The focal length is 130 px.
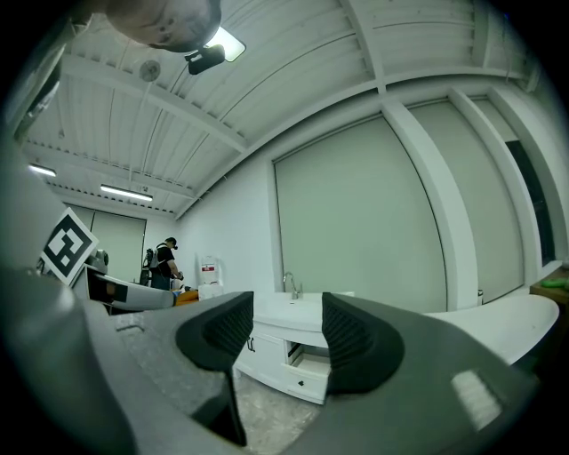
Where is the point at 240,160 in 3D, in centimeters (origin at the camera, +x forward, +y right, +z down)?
(191.2, -68.9, -103.4)

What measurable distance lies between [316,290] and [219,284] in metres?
1.48

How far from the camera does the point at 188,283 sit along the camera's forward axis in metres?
2.80

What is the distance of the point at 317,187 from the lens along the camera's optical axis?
55.94 inches

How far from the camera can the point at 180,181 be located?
2.39 meters

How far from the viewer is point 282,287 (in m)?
1.42

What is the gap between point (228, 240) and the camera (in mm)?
1925

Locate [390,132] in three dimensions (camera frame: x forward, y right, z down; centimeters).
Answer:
(102.6, 111.7, -99.4)

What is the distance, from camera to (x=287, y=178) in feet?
5.54

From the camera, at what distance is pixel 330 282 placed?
1.18m

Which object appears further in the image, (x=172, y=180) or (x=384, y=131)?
(x=172, y=180)

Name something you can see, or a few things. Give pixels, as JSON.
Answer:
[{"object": "cabinet", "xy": [298, 352]}]

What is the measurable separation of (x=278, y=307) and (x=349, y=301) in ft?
4.09

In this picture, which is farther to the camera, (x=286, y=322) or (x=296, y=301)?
(x=296, y=301)

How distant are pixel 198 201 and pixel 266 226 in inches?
97.97

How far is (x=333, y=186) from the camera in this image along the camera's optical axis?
4.330 feet

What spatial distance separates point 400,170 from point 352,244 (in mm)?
844

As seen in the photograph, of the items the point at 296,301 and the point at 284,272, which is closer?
the point at 296,301
